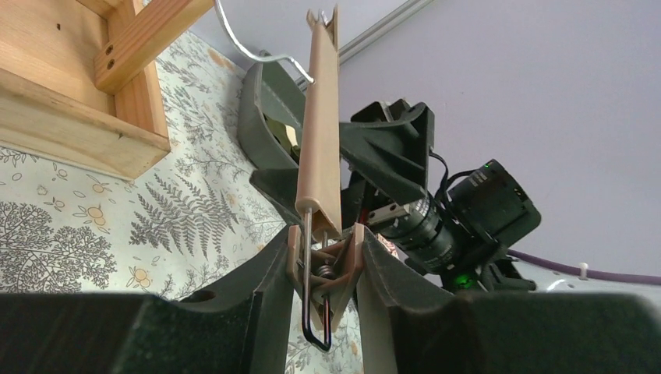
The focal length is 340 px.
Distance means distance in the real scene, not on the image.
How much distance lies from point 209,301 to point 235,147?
472 millimetres

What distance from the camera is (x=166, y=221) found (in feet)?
1.048

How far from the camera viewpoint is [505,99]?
2.430ft

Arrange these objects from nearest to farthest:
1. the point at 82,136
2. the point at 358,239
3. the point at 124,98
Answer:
the point at 358,239
the point at 82,136
the point at 124,98

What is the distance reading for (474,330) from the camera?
0.032 m

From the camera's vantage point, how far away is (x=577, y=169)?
67.3 cm

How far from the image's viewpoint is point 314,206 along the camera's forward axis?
136mm

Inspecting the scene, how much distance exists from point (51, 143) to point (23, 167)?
23 mm

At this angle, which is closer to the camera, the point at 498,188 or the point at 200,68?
the point at 498,188

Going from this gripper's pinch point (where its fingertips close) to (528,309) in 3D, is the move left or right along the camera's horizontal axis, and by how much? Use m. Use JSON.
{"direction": "right", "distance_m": 0.022}

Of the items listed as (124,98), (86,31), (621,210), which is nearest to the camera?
(124,98)

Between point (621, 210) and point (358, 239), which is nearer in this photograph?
point (358, 239)

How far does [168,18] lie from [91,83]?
10.1 cm

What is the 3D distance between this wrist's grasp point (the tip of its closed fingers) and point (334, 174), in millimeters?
29

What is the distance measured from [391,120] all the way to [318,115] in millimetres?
182

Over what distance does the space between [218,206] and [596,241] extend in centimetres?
70.2

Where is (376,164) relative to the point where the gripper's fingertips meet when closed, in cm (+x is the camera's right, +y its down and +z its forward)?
(3.1, -3.6, 6.6)

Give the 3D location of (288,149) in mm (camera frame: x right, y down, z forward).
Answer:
(-88, -81, 670)

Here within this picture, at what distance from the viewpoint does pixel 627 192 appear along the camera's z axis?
0.636 meters

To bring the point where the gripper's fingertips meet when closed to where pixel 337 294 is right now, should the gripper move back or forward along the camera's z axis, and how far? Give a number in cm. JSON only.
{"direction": "back", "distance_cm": 2.8}

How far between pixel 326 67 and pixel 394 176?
8.0 cm

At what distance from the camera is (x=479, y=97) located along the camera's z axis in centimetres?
76.1

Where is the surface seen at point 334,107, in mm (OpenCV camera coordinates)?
(2, -46, 186)

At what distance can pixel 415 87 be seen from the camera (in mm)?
816

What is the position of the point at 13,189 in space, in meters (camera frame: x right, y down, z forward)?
(-0.210, 0.000, 0.218)

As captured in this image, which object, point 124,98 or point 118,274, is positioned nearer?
point 118,274

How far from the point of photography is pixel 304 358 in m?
0.399
